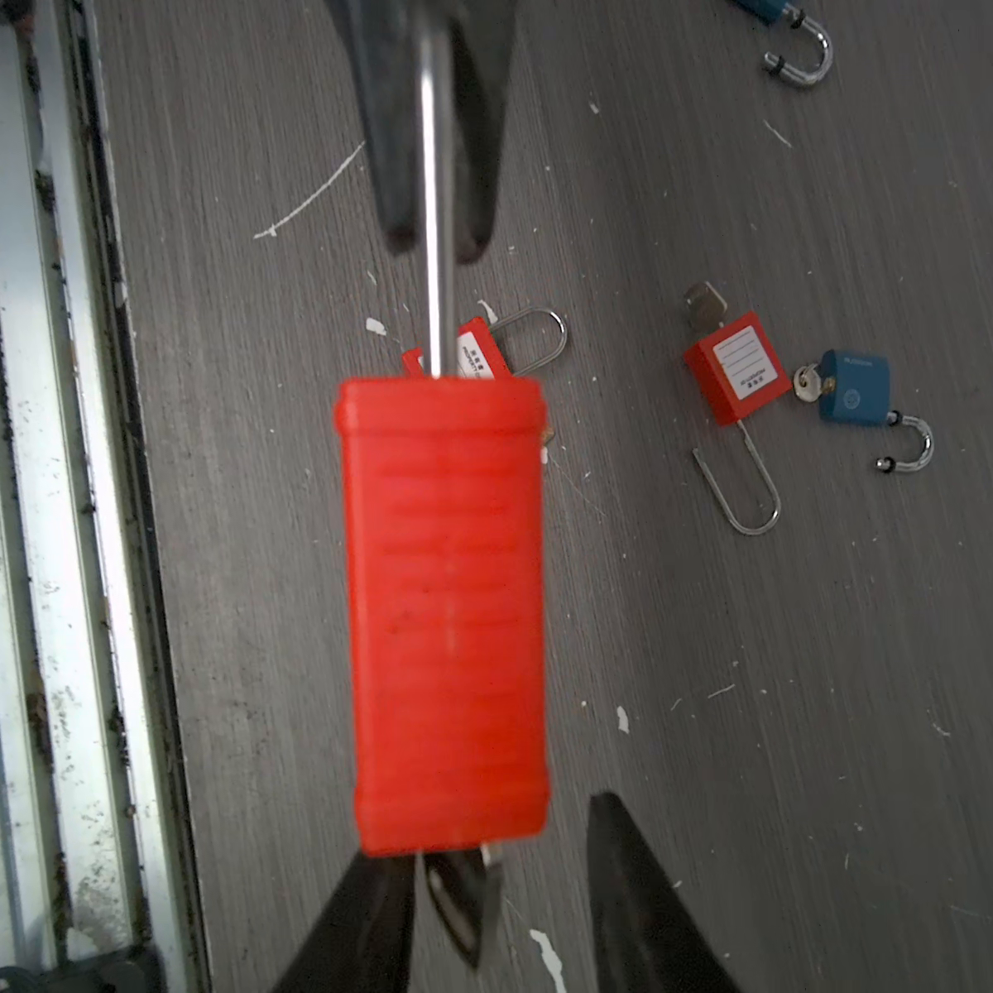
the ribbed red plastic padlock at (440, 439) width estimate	2 cm.
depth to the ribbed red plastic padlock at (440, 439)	5 cm.
